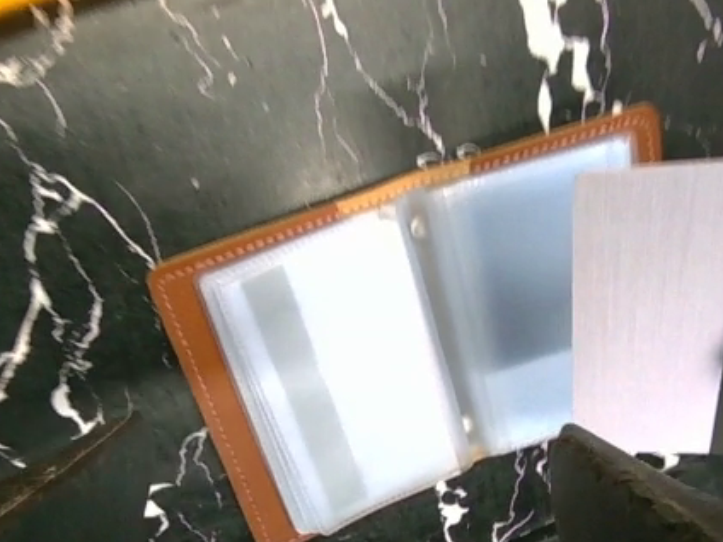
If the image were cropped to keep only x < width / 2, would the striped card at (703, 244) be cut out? yes
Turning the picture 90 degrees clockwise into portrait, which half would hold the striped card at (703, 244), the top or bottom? bottom
